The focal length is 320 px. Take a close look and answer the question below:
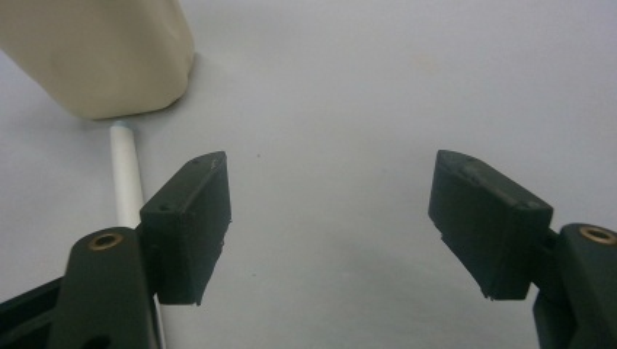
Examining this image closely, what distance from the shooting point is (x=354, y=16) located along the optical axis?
0.25m

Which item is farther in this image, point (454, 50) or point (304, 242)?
point (454, 50)

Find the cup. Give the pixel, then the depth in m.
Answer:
(102, 55), 0.168 m

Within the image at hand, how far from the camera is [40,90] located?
0.780 ft

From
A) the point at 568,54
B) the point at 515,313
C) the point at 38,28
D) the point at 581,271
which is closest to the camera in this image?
the point at 581,271

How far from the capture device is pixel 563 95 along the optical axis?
0.615 ft

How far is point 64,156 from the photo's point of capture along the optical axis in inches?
7.77

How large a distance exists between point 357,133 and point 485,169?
105mm

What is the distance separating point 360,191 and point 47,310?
5.10 inches

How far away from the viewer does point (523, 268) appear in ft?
0.24

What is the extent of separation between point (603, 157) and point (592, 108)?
3.7 centimetres

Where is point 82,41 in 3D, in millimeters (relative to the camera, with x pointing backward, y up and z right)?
(-159, 68, -115)

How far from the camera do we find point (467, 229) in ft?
0.27

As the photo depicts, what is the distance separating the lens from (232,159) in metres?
0.18

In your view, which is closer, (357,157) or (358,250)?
(358,250)

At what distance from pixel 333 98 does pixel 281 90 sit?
36 millimetres

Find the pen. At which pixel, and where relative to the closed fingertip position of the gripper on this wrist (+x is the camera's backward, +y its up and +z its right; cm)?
(127,178), offset (-5.9, 0.4, -10.7)

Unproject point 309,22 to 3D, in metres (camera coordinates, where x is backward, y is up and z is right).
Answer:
(-0.254, 0.122, 0.001)

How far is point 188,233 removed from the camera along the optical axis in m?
0.07
